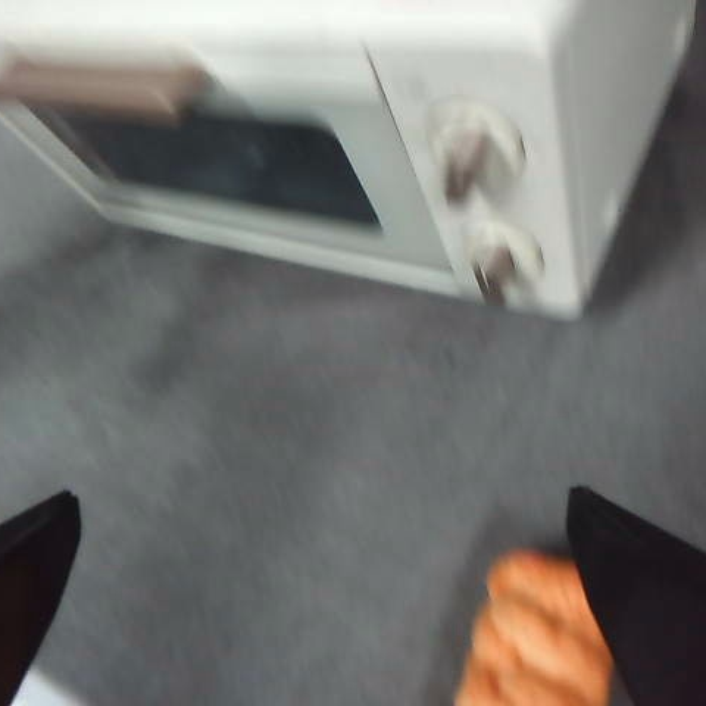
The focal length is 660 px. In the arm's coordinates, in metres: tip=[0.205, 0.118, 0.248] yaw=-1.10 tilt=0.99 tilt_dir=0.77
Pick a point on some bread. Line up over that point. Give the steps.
Bread: at (540, 639)
Where the gripper would land: (508, 652)
Offset right in the picture ≈ 0.013 m
Offset up in the picture ≈ 0.004 m
Picture right, in the arm's axes = (cos(yaw), sin(yaw)) = (cos(-1.10), sin(-1.10)) = (0.454, -0.891)
Picture up, in the arm's axes = (-sin(yaw), cos(yaw)) = (0.891, 0.454)
Move = offset right × picture right + offset up × picture up = 0.013 × (0.454, -0.891) + 0.004 × (0.891, 0.454) = (0.009, -0.010) m
Goal = tip + move = (0.205, 0.118) + (0.009, -0.010) = (0.214, 0.108) m
Distance to move = √(0.009² + (-0.010)²) = 0.013 m
Already lined up (within 0.02 m)? 0.013 < 0.02, so yes
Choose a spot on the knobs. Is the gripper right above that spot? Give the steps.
Knobs: at (481, 147)
Where the gripper would land: (508, 652)
Offset right in the picture ≈ 0.033 m (measured parallel to the ground, though from here the point appears left of the landing spot)
Offset up in the picture ≈ 0.151 m
Picture right, in the arm's axes = (cos(yaw), sin(yaw)) = (cos(-1.10), sin(-1.10)) = (0.454, -0.891)
Picture up, in the arm's axes = (-sin(yaw), cos(yaw)) = (0.891, 0.454)
Move = offset right × picture right + offset up × picture up = 0.033 × (0.454, -0.891) + 0.151 × (0.891, 0.454) = (0.150, 0.039) m
Goal = tip + move = (0.205, 0.118) + (0.150, 0.039) = (0.355, 0.157) m
Distance to move = √(0.150² + 0.039²) = 0.155 m
Lined up (within 0.02 m)? 0.155 ≥ 0.02, so no
